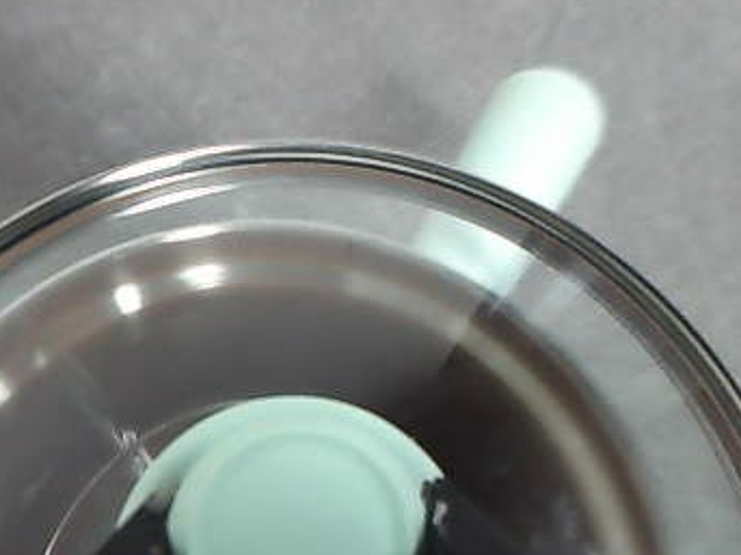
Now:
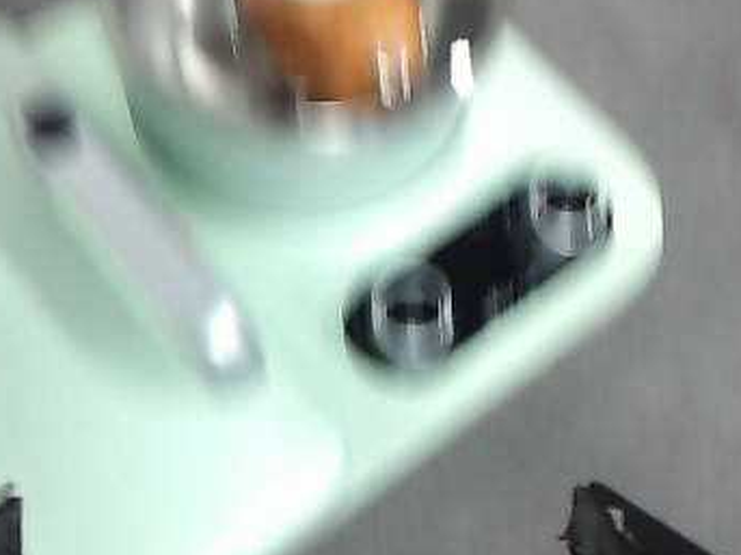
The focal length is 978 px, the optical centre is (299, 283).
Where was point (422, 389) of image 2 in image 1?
out of view
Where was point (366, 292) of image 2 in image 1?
out of view
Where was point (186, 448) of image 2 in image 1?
out of view
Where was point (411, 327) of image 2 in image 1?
out of view
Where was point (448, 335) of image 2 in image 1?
out of view
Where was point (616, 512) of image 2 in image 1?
on the gripper
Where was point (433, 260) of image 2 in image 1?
out of view
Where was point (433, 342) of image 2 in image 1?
out of view
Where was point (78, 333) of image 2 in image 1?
out of view
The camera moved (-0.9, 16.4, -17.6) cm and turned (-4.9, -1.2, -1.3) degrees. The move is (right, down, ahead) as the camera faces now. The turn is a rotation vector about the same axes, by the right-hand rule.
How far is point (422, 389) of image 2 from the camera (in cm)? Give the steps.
In image 1: out of view, so can't triangulate
Depth by eye ≈ 39.6 cm
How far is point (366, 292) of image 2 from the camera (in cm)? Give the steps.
In image 1: out of view, so can't triangulate
Depth by eye ≈ 40.7 cm
